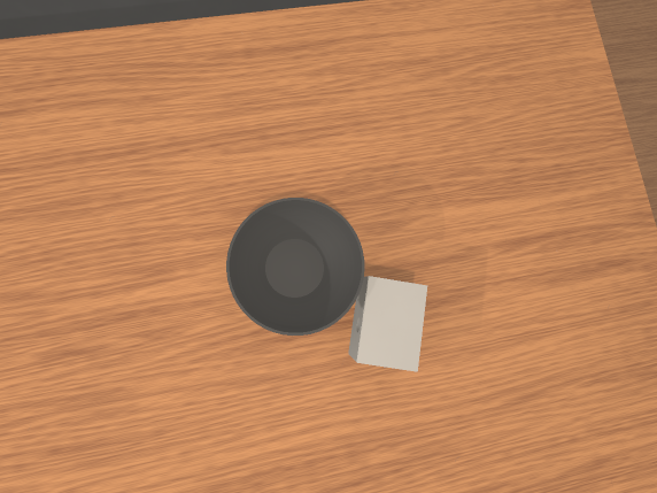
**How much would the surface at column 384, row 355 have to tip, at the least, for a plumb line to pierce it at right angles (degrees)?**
0°

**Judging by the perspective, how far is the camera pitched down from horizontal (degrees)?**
80°

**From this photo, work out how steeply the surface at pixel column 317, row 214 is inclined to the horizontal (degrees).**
63°

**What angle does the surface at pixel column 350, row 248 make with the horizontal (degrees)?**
65°

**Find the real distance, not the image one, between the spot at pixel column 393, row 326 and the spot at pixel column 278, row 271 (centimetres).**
9.5 cm

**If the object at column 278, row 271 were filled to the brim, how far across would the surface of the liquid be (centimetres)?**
9.0 cm

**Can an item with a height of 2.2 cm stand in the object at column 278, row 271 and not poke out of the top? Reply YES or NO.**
YES

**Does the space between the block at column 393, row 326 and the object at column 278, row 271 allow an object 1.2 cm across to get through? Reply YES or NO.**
NO

